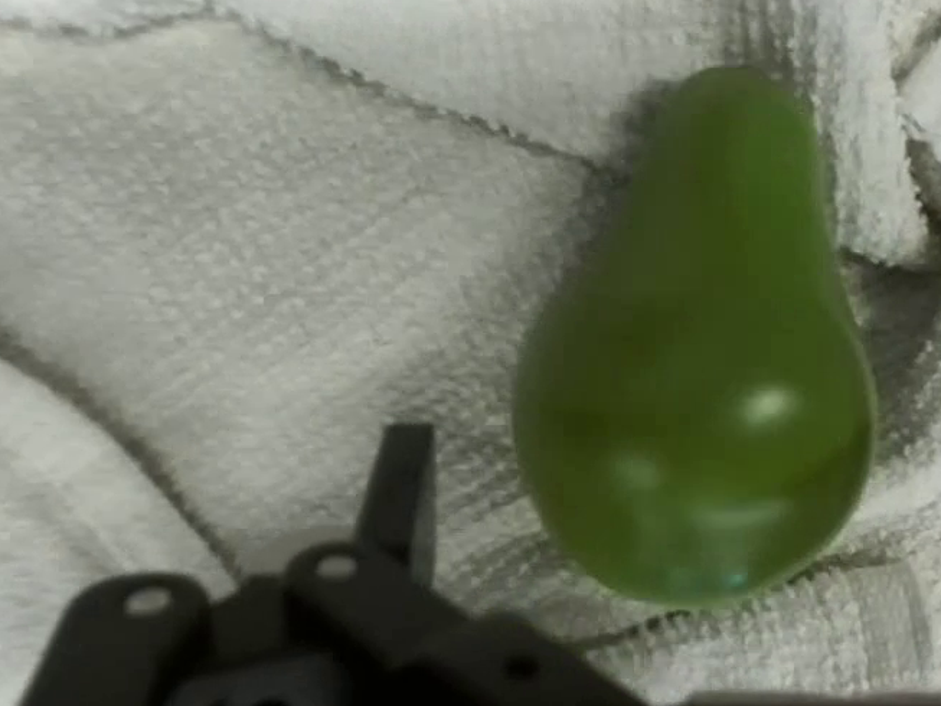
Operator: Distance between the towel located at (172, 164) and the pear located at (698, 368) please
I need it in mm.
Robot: 102 mm
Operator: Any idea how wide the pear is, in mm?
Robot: 56 mm
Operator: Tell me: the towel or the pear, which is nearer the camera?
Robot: the pear
